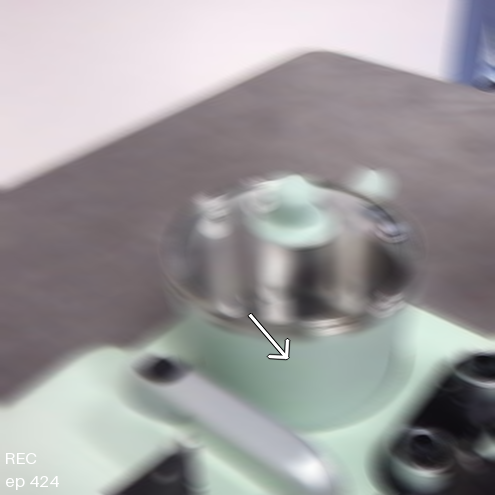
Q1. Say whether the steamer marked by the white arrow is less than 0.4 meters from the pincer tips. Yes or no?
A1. yes

